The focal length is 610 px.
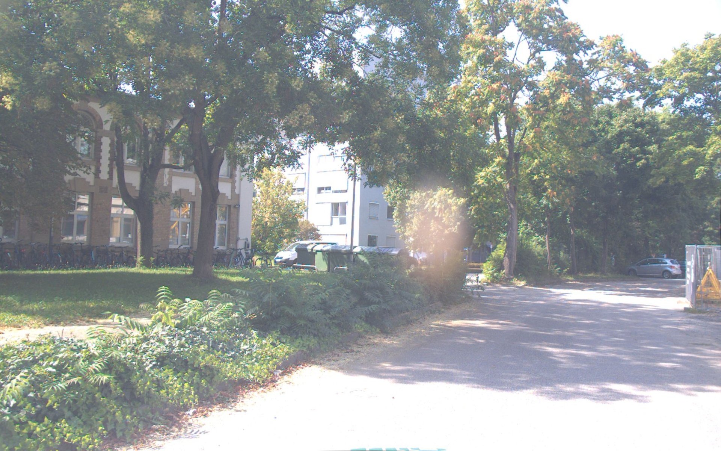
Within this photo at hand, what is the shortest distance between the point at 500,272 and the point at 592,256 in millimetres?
22708

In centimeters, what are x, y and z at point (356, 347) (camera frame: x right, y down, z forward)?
(-14, 172, 867)

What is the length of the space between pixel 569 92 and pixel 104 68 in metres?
20.9

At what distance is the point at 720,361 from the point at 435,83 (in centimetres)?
1017

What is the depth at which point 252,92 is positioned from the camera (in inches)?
355

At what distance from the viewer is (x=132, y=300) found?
12227 mm

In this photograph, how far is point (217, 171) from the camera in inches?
671

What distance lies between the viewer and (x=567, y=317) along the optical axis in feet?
49.6

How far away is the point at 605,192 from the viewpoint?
3576 centimetres

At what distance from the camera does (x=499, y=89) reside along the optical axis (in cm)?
2504

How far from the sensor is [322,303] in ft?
29.4

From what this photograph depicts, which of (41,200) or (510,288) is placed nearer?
(41,200)

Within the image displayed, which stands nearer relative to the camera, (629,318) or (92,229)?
(629,318)

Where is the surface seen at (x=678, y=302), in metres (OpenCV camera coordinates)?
(10.92, 2.70, 21.25)

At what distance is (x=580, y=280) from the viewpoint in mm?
33429

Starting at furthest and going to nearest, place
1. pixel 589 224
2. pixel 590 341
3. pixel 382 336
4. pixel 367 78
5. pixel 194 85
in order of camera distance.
pixel 589 224
pixel 367 78
pixel 590 341
pixel 382 336
pixel 194 85

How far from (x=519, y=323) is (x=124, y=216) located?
21.3m

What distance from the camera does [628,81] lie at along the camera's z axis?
2732 centimetres

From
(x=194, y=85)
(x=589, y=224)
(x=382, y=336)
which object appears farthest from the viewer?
(x=589, y=224)

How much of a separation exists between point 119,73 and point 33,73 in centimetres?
110

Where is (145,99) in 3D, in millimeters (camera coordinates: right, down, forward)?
(-3056, -1609, 8391)

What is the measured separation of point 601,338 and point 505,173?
56.7ft

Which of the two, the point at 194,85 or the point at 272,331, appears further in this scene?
the point at 194,85
